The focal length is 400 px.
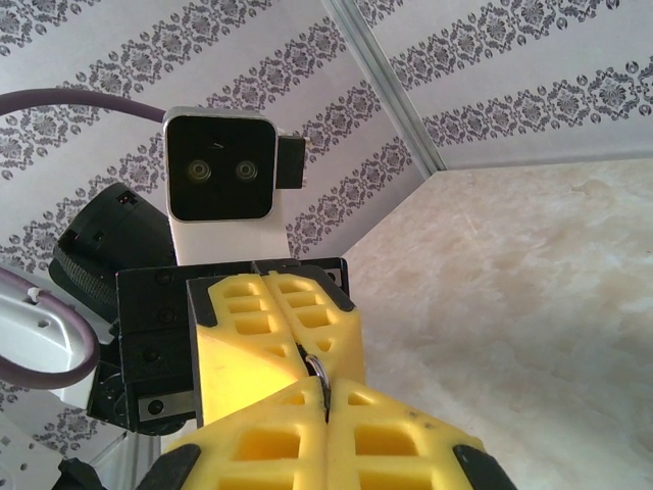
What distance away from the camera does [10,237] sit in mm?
615

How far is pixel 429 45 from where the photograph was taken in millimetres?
677

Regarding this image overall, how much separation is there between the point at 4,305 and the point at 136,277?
0.17m

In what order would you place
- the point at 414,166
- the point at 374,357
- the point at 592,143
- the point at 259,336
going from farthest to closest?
the point at 414,166 > the point at 592,143 > the point at 374,357 > the point at 259,336

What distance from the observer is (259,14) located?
0.71 metres

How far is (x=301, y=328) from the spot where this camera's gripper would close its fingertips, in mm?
27

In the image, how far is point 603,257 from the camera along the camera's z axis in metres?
0.39

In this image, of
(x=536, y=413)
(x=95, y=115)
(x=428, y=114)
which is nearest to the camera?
(x=536, y=413)

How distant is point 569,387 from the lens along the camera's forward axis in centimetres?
31.1

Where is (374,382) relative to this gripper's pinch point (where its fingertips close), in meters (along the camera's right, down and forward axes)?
(0.053, 0.113, 0.353)

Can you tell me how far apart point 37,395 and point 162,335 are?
0.68 metres

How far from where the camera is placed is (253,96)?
732mm

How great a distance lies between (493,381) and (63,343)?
337 mm

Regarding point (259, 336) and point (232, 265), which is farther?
point (232, 265)

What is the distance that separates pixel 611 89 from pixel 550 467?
18.02 inches

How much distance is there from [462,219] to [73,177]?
2.026 ft

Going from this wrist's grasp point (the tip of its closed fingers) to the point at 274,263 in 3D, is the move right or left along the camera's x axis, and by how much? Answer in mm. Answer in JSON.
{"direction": "left", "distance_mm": 22}

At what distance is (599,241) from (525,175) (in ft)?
0.73

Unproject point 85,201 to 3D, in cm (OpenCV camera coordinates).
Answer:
(-39.3, -7.7, 64.7)

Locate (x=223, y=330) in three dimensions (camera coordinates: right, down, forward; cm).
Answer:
(-2.9, 2.3, 11.2)

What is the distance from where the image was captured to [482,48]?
1.970 ft

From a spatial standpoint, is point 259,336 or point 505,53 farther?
point 505,53

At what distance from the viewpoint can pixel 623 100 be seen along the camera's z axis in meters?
0.49

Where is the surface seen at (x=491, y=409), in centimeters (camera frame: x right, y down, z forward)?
(13.8, 13.5, 33.5)

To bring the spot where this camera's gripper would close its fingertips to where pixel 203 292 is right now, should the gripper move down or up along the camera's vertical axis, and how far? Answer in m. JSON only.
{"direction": "up", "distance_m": 0.021}

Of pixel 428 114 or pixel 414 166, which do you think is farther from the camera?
pixel 414 166

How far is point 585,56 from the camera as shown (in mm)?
493
